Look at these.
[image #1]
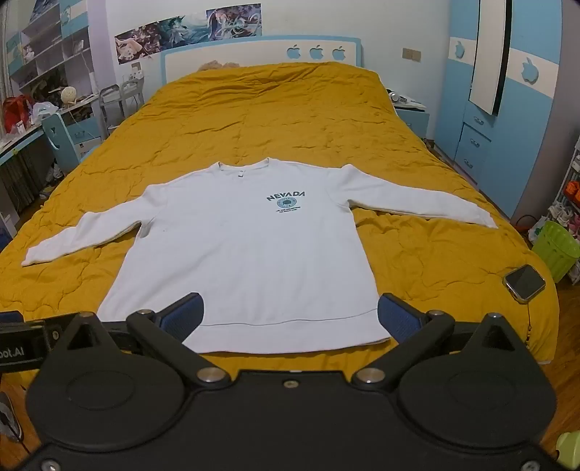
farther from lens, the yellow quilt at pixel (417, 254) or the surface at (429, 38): the surface at (429, 38)
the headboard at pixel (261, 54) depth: 1.59 m
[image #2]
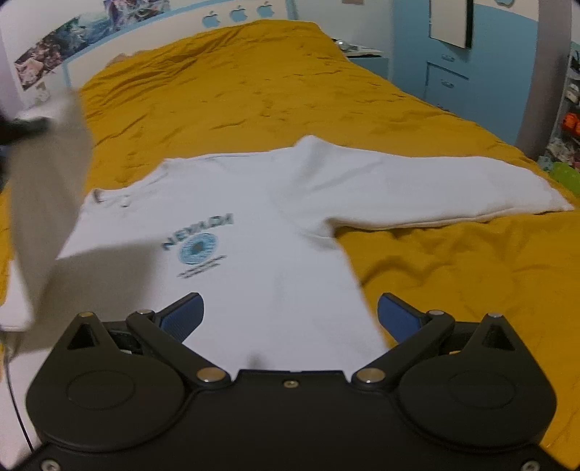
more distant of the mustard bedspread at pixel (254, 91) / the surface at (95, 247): the mustard bedspread at pixel (254, 91)
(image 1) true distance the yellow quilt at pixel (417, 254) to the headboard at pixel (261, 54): 1.79 m
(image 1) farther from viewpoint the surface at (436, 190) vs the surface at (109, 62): the surface at (109, 62)
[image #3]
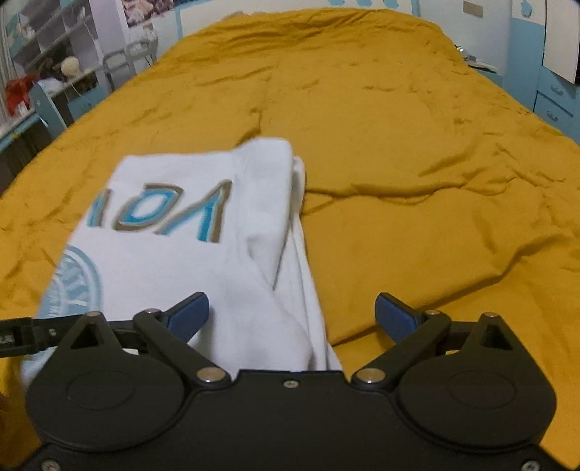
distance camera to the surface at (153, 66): 0.99 m
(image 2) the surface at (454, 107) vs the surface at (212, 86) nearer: the surface at (212, 86)
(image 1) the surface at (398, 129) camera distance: 1.10 m
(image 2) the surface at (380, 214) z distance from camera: 0.27 m
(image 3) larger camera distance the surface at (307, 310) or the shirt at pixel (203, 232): the shirt at pixel (203, 232)
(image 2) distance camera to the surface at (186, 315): 0.11 m
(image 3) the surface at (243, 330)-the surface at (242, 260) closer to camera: the surface at (243, 330)
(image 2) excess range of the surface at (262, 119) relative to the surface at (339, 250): 0.26 m
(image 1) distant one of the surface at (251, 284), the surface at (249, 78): the surface at (249, 78)
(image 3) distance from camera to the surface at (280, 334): 0.13 m
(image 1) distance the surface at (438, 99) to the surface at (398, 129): 1.31 m
